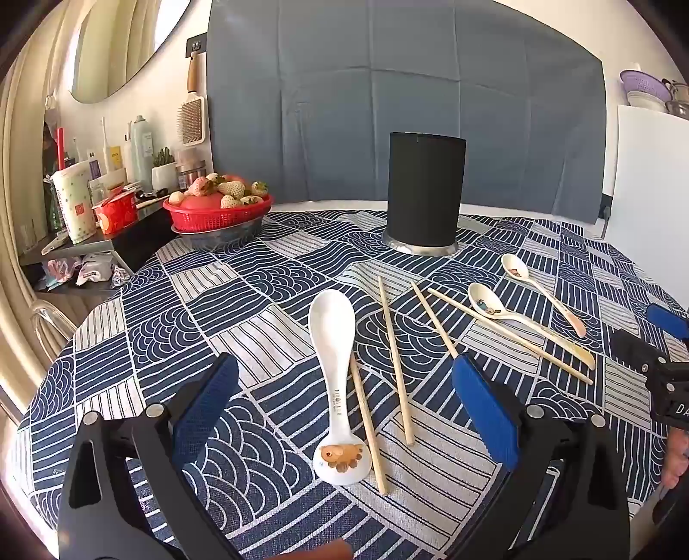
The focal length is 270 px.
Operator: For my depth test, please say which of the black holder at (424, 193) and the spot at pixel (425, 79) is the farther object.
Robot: The spot at pixel (425, 79)
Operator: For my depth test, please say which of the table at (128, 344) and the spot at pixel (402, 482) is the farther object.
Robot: The table at (128, 344)
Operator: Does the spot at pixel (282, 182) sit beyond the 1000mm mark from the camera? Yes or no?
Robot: No
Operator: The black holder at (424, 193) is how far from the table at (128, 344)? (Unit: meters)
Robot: 0.375m
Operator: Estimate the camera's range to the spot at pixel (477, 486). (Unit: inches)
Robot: 3.8in
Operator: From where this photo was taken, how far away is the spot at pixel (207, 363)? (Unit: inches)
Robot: 7.1in
